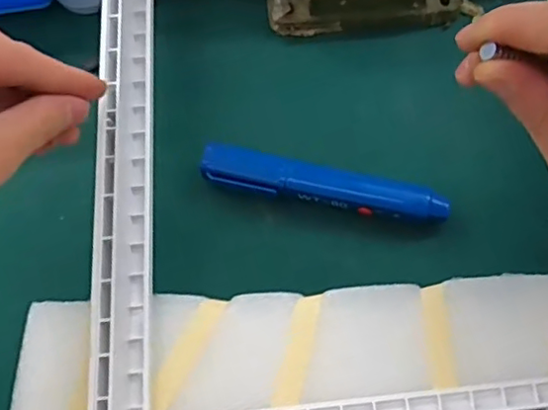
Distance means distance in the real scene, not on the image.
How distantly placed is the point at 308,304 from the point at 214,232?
0.269ft

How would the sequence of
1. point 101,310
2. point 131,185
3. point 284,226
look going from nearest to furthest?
point 101,310 → point 131,185 → point 284,226

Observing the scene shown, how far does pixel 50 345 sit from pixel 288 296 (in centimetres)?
11.4

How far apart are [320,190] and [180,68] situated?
12.7 cm

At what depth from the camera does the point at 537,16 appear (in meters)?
0.192

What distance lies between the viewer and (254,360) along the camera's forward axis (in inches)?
11.85

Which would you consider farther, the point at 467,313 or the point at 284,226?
the point at 284,226

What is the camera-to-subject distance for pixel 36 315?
313mm

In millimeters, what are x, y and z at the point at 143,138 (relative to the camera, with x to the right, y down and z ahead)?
(-66, -35, 327)

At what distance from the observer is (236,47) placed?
39.4 centimetres

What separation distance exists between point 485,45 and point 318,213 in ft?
0.539

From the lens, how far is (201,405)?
0.295m

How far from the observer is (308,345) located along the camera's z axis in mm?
298

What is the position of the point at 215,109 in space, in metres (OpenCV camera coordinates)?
(-0.035, -0.061, 0.385)

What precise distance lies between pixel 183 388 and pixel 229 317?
38mm

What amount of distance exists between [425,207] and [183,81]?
173mm

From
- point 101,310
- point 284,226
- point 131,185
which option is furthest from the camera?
point 284,226

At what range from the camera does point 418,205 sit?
335 mm

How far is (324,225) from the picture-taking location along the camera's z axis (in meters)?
0.355

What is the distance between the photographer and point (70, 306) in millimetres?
313

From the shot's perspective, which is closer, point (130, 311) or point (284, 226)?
point (130, 311)

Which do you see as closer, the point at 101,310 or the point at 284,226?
the point at 101,310

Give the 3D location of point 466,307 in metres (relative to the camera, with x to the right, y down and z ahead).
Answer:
(0.097, 0.051, 0.298)
